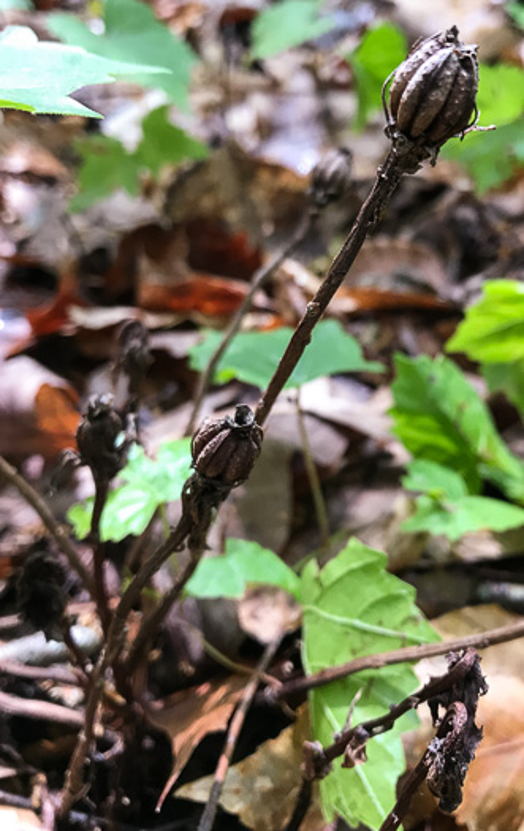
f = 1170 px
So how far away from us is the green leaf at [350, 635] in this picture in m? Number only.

0.16

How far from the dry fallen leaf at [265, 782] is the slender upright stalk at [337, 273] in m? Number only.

0.08

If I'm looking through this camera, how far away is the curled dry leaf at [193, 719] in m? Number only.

0.17

